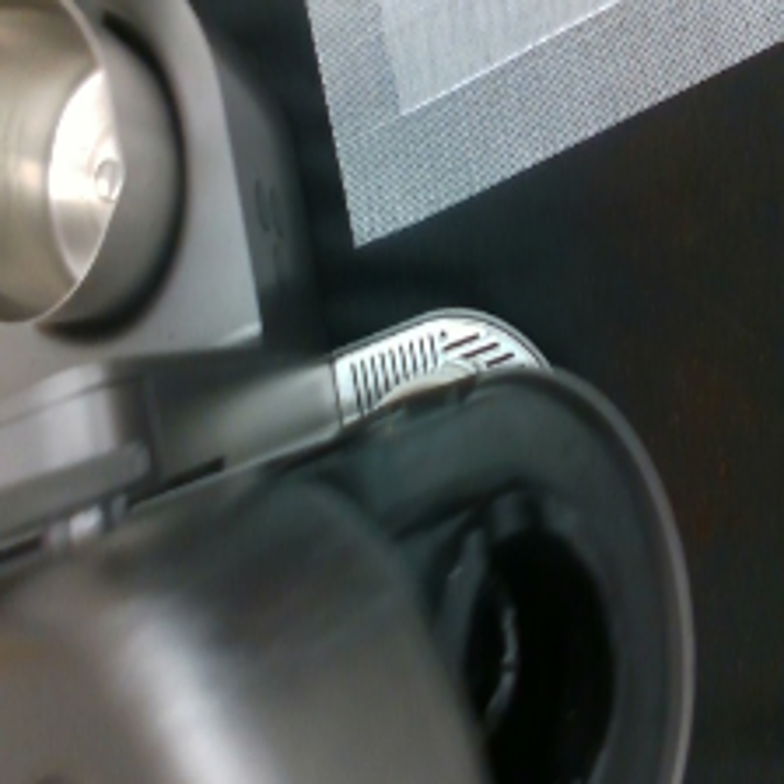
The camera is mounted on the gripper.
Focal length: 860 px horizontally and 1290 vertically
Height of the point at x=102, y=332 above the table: 13.3 cm
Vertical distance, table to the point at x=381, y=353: 2.1 cm
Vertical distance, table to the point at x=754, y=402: 0.0 cm
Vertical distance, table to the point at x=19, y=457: 26.8 cm
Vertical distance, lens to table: 49.1 cm
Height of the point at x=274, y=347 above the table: 11.7 cm
